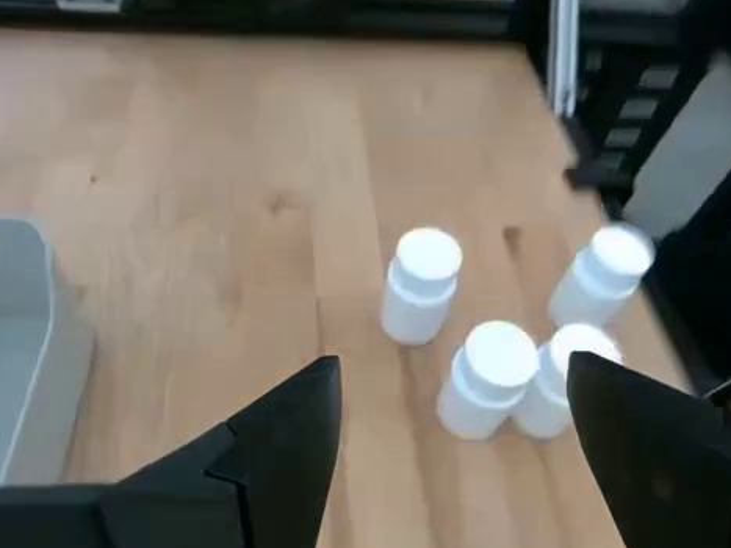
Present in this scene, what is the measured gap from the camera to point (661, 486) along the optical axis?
0.07 metres

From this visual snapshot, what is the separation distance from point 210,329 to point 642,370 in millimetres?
275

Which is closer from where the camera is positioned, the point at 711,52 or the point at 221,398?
the point at 221,398

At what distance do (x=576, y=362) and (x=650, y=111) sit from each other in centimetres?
62.6

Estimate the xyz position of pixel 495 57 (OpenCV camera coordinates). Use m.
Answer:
(0.135, -0.225, 0.518)

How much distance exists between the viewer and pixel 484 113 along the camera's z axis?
0.46 metres

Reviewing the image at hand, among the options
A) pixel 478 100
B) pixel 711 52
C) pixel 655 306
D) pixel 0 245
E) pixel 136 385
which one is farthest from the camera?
pixel 711 52

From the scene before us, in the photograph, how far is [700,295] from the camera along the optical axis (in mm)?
378

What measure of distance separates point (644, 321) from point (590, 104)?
1.148 feet

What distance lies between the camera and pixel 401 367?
1.007 feet

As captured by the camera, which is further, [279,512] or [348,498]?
[348,498]

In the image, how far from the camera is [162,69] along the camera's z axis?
17.99 inches

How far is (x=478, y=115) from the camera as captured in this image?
45.8 cm

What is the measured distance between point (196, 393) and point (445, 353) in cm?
14.7

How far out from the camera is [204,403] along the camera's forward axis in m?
0.29

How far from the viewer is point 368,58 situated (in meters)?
0.49

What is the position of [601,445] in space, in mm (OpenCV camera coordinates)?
(43, 31, 88)

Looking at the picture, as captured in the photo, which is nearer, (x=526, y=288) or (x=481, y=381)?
(x=481, y=381)

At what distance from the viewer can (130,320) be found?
1.030ft

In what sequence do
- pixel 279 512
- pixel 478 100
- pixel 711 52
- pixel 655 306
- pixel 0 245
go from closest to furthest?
pixel 279 512 < pixel 0 245 < pixel 655 306 < pixel 478 100 < pixel 711 52

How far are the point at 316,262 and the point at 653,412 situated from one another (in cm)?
28.8

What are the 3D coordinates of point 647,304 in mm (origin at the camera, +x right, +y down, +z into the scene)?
(201, 22, 345)

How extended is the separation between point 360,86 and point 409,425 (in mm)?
316
